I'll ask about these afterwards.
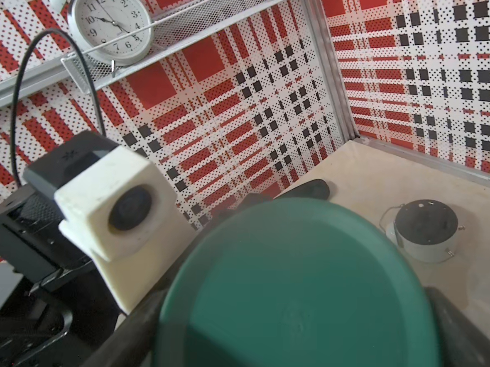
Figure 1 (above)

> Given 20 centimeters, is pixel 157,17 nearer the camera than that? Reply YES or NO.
NO
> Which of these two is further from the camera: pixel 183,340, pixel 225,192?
Pixel 225,192
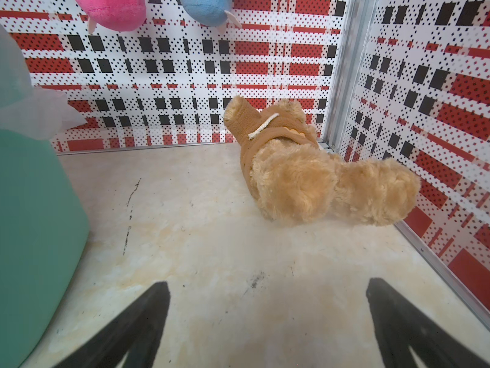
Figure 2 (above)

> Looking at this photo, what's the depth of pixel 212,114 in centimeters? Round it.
Approx. 48 centimeters
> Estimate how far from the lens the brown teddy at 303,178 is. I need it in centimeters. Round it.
Approx. 16 centimeters
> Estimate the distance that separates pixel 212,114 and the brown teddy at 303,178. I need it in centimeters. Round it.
Approx. 38 centimeters
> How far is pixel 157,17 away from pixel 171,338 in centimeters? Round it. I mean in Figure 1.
Approx. 55 centimeters
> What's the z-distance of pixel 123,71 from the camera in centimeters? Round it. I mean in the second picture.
Approx. 42 centimeters
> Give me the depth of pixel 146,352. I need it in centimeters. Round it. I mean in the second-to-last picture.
Approx. 9 centimeters
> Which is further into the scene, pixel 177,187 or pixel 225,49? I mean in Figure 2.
Pixel 225,49
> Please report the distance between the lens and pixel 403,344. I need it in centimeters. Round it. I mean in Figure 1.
Approx. 7 centimeters
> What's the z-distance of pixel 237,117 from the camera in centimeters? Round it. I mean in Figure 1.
Approx. 67 centimeters
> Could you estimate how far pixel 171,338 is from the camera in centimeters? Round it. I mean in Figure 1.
Approx. 8 centimeters
